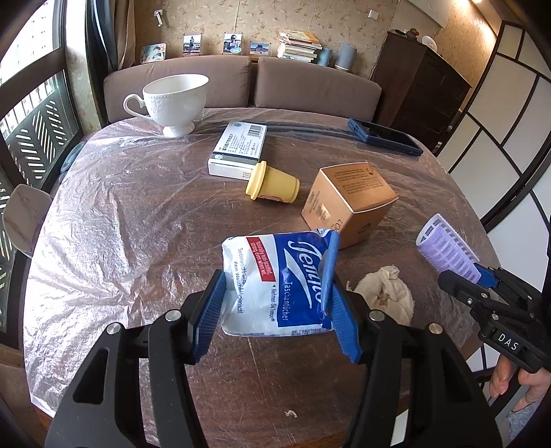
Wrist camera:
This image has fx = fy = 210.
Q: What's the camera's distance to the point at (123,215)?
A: around 16.2 centimetres
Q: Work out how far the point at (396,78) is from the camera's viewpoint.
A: around 111.0 centimetres
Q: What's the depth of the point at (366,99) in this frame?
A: around 124.9 centimetres
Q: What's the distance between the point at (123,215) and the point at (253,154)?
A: around 14.4 centimetres
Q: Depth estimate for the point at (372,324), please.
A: around 6.9 centimetres
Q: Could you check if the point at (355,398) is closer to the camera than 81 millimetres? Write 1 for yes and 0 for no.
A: 0
